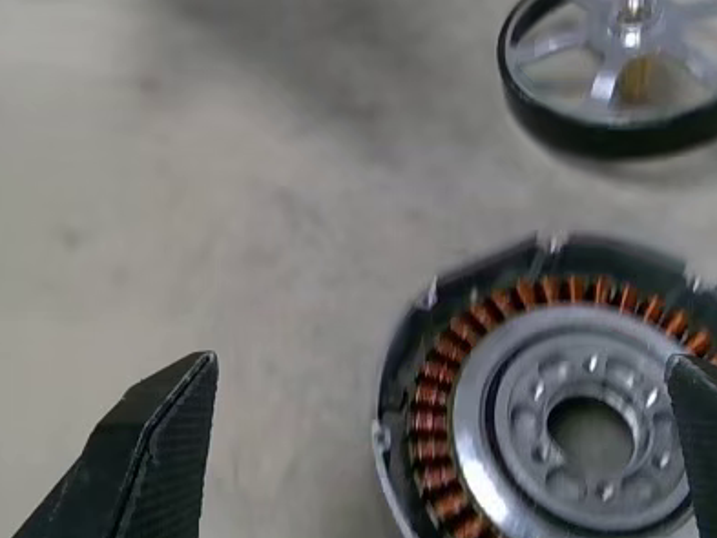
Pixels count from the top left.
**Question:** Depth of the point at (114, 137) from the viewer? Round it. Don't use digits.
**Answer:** seventeen centimetres

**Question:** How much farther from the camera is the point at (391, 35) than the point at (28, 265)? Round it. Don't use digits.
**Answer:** four centimetres

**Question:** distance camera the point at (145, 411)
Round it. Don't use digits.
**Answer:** eight centimetres

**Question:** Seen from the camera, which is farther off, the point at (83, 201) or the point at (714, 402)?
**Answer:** the point at (83, 201)

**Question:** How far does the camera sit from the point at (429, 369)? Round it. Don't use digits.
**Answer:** twelve centimetres

